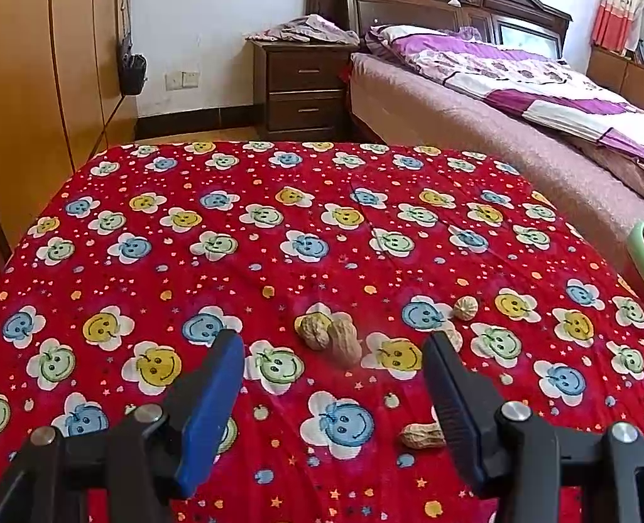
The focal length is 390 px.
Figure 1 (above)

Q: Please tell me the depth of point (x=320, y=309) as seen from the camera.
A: about 0.255 m
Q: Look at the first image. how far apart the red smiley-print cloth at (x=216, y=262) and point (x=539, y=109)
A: about 1.138 m
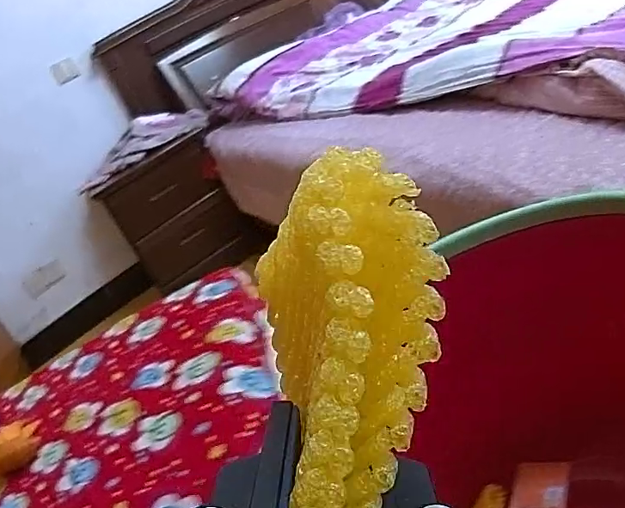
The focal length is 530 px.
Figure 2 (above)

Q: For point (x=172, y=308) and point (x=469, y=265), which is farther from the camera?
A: point (x=172, y=308)
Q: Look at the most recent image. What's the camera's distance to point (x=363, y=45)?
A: about 1.702 m
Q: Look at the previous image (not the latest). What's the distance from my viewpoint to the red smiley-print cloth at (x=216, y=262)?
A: about 0.284 m
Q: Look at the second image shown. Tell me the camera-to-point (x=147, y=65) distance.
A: about 1.951 m
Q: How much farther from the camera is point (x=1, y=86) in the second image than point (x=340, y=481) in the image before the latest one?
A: 1.564 m
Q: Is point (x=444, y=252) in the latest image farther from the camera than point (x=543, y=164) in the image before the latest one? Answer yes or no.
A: no
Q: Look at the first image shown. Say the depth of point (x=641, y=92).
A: about 2.061 m
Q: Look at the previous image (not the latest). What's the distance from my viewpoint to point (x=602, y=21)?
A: about 2.137 m
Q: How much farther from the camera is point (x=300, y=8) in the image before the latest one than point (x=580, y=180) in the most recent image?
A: 1.113 m
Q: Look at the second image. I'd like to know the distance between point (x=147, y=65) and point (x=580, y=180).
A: about 1.813 m
